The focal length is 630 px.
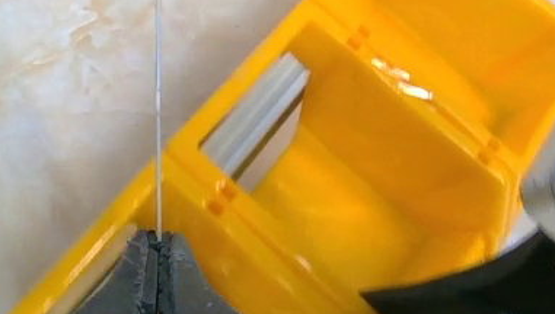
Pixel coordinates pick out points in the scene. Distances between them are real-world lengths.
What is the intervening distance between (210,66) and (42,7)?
106mm

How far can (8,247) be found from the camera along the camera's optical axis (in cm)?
30.1

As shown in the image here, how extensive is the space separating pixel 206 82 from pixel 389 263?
5.98 inches

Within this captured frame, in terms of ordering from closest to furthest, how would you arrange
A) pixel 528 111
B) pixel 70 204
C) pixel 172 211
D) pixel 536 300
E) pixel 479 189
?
pixel 536 300, pixel 172 211, pixel 70 204, pixel 479 189, pixel 528 111

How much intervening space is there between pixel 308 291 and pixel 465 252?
122mm

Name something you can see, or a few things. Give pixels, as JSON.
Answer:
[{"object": "thin credit card", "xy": [156, 109]}]

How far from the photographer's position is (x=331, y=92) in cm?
35.8

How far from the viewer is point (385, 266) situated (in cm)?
38.0

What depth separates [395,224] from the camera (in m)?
0.393

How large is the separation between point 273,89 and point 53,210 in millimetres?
131

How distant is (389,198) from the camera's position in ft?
1.291

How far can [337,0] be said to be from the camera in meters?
0.338

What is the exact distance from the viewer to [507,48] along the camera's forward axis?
433mm

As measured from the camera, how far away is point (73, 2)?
36.3 centimetres

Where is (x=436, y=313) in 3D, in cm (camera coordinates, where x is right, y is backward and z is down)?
(5.9, -25.6, 6.1)

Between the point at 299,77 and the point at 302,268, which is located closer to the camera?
the point at 302,268

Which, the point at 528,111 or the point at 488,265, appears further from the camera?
the point at 528,111

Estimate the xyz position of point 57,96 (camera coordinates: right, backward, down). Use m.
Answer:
(-0.124, -0.339, -0.034)
